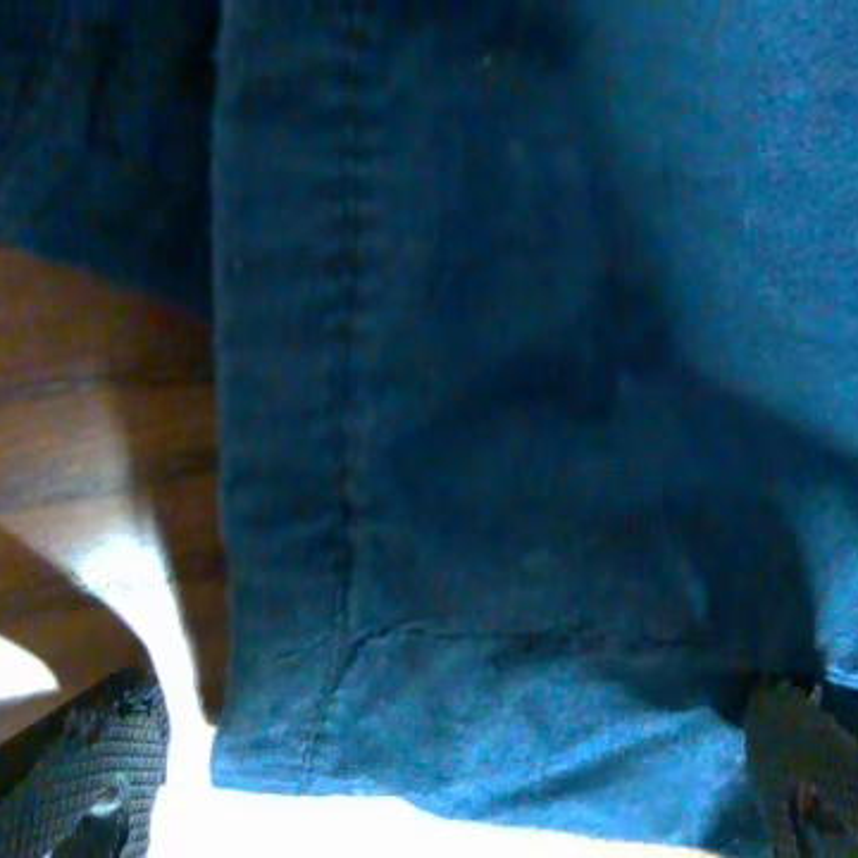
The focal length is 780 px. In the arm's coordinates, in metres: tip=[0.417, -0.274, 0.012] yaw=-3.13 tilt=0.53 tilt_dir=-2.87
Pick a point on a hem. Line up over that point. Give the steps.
Hem: pixel (408, 694)
Going straight down, the gripper lands at: (451, 703)
Gap right in the image ≈ -0.006 m
Gap up in the image ≈ 0.004 m
Image right, in the arm's axes = (cos(yaw), sin(yaw)) = (cos(-3.13), sin(-3.13)) = (-1.000, -0.012)
Image up, in the arm's axes = (-sin(yaw), cos(yaw)) = (0.012, -1.000)
Move = gap right × image right + gap up × image up = -0.006 × (-1.000, -0.012) + 0.004 × (0.012, -1.000) = (0.006, -0.004) m
Target = tip + move = (0.417, -0.274) + (0.006, -0.004) = (0.423, -0.278) m
Distance to move = √(0.006² + (-0.004)²) = 0.007 m
Already lined up (within 0.02 m)? 0.007 < 0.02, so yes
